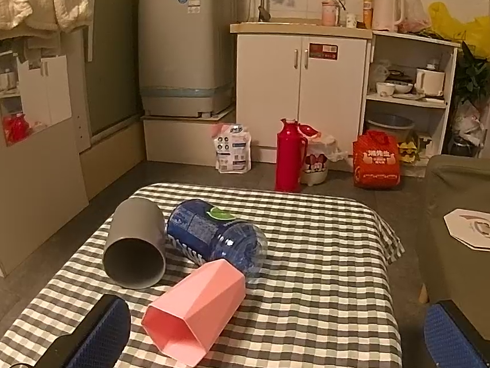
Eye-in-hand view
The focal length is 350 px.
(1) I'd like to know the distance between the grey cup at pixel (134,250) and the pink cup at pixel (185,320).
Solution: 196 mm
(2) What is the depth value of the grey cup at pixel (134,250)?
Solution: 417 mm
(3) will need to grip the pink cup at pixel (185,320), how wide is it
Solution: 58 mm
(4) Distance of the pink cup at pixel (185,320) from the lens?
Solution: 258 mm
